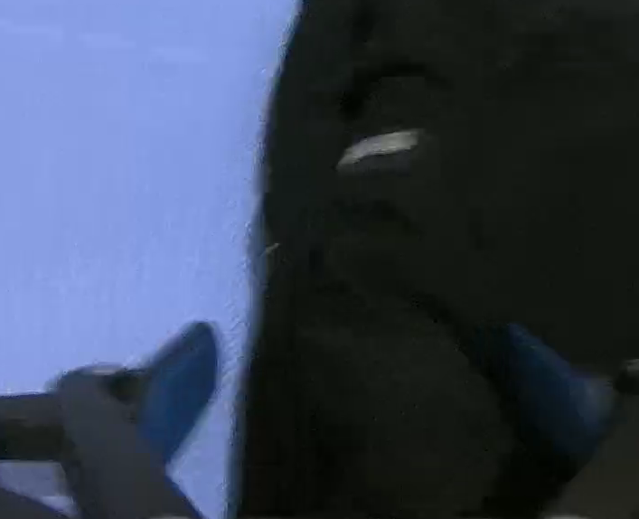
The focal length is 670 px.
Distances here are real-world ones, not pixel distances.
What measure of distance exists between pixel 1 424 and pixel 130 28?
17.3 centimetres

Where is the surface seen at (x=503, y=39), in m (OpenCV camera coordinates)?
(0.052, -0.062, 0.178)

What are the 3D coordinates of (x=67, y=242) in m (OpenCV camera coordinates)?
(-0.069, -0.003, 0.176)

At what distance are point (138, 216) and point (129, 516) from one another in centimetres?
12.7

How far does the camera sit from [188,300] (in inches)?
6.87

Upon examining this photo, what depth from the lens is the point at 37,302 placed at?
0.166m

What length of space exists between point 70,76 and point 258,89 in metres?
0.064

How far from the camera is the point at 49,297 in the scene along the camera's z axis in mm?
167

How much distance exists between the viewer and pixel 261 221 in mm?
189

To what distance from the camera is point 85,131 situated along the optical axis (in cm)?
19.6

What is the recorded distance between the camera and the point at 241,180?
7.74 inches

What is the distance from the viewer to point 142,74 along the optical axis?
0.212 m

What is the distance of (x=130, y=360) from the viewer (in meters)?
0.163

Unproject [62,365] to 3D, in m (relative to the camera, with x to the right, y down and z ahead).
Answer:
(-0.064, 0.028, 0.159)

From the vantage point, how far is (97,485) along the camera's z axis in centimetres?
7.2
